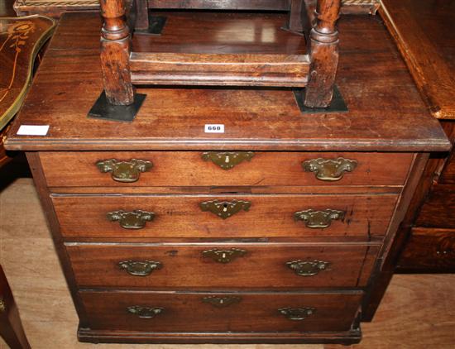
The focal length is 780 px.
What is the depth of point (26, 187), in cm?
270.7
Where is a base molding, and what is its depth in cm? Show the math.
Pixel: (217, 337)
Edges: (78, 337), (361, 337)
Apparent size = 361 - 78 = 283 px
Physical size ~ 78.7 cm
Depth = focal length * physical size / apparent size = 780 * 78.7 / 283 = 216.9 cm
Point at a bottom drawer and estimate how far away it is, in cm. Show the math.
Pixel: (222, 311)
Edges: (85, 308), (356, 311)
Apparent size = sqrt((356 - 85)**2 + (311 - 308)**2) = 271 px
Physical size ~ 72.1 cm
Depth = focal length * physical size / apparent size = 780 * 72.1 / 271 = 207.5 cm
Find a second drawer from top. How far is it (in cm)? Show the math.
Pixel: (226, 217)
Edges: (57, 217), (392, 214)
Apparent size = sqrt((392 - 57)**2 + (217 - 214)**2) = 335 px
Physical size ~ 78.1 cm
Depth = focal length * physical size / apparent size = 780 * 78.1 / 335 = 181.8 cm
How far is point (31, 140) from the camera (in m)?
1.630
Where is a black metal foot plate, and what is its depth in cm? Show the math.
Pixel: (116, 109)
Edges: (88, 112), (140, 107)
Apparent size = sqrt((140 - 88)**2 + (112 - 107)**2) = 52 px
Physical size ~ 11.3 cm
Depth = focal length * physical size / apparent size = 780 * 11.3 / 52 = 169.5 cm
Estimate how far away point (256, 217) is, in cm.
181.9
